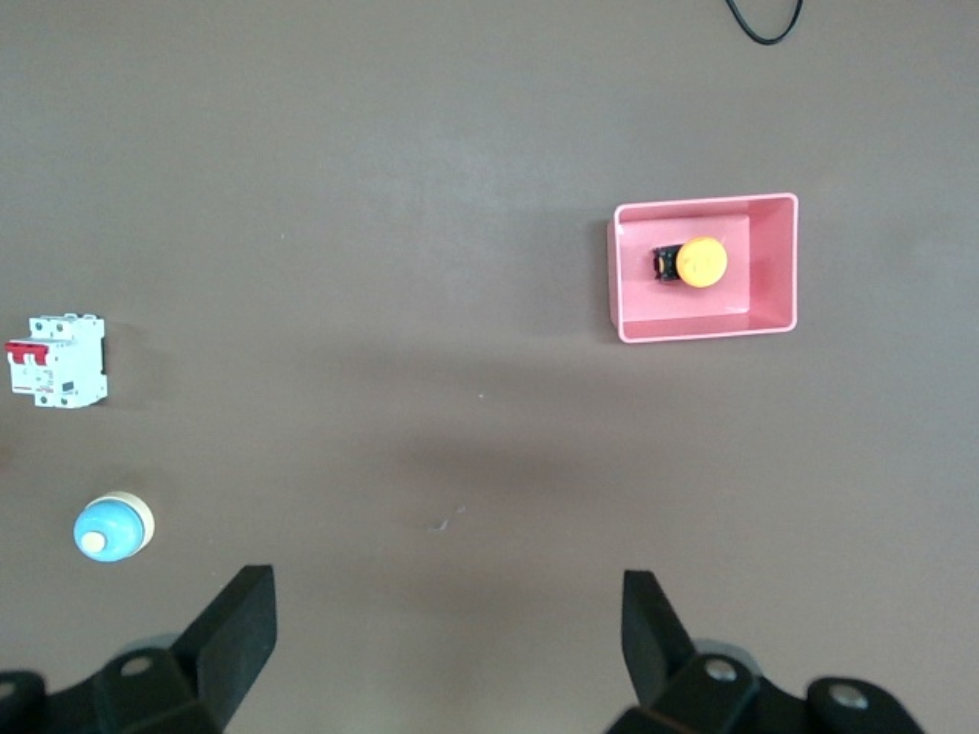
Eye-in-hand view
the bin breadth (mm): 151
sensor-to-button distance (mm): 454
